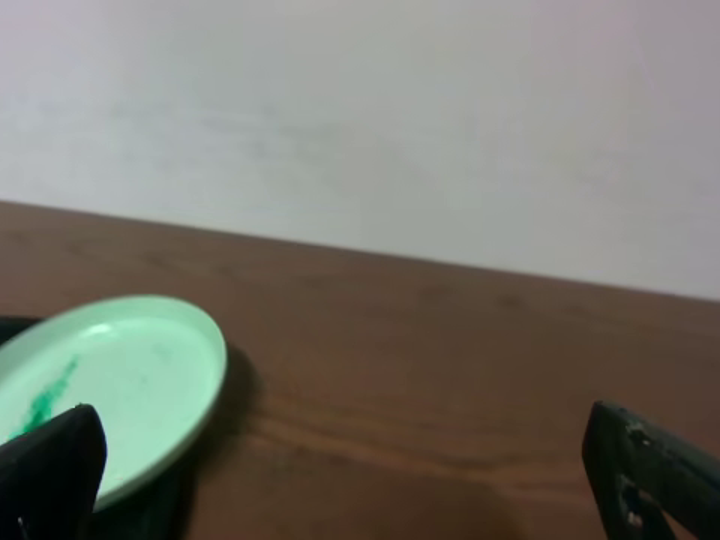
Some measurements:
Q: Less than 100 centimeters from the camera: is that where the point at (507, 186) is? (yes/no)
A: Yes.
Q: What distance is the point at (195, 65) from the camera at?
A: 56.9 centimeters.
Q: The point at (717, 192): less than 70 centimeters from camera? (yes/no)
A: Yes.
